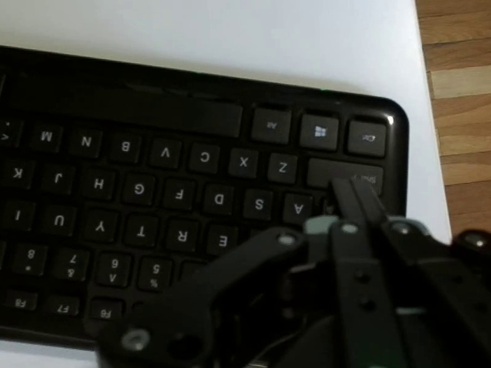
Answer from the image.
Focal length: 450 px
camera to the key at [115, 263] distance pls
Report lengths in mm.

206 millimetres

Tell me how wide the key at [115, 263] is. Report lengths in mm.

15 millimetres

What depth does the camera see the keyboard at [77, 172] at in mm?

214 millimetres

